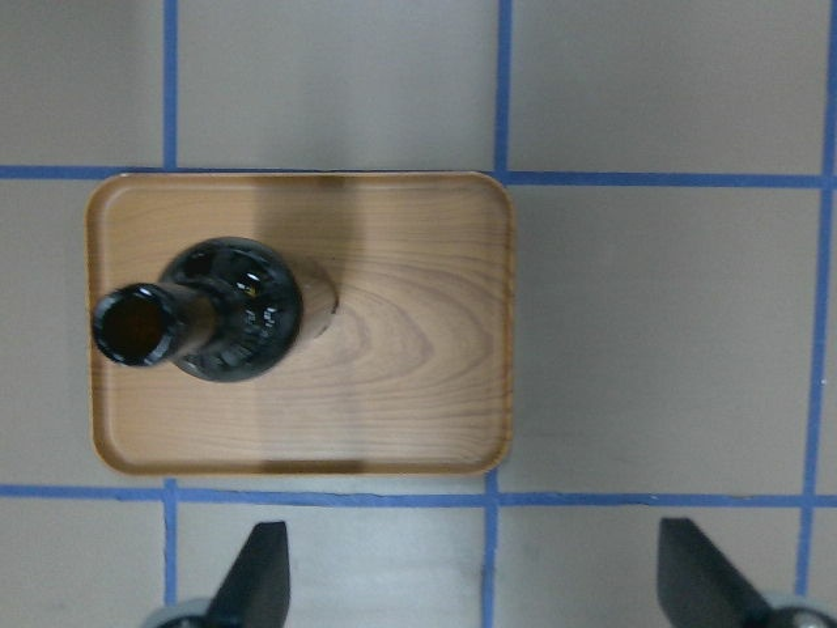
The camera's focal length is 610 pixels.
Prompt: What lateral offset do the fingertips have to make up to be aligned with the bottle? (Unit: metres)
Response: Left 0.095 m

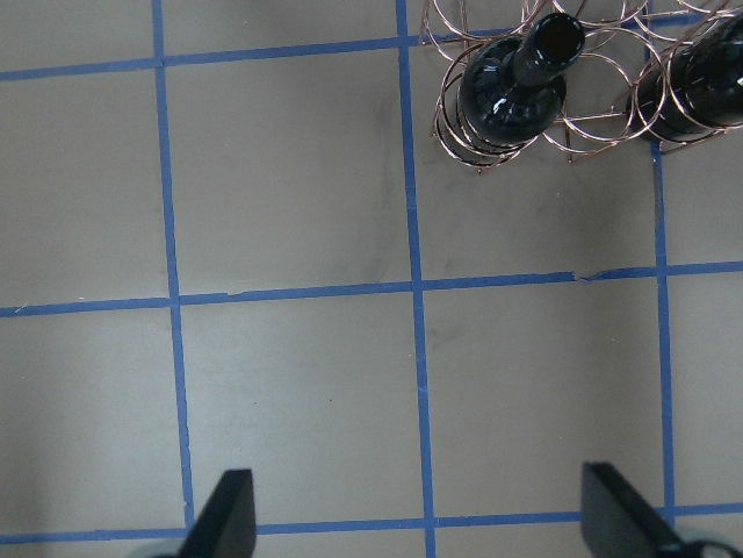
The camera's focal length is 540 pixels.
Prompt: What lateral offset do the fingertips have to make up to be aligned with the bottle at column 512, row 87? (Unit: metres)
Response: Right 0.075 m

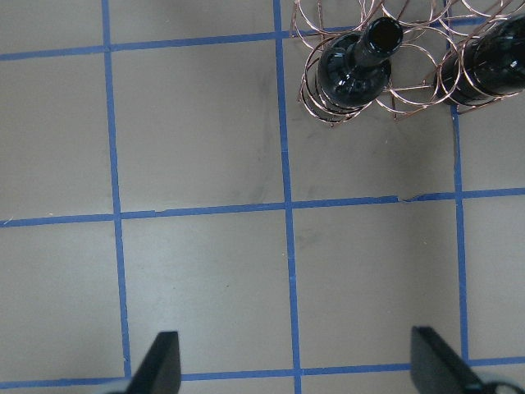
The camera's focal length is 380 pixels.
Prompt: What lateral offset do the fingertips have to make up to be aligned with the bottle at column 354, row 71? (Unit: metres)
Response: Right 0.070 m

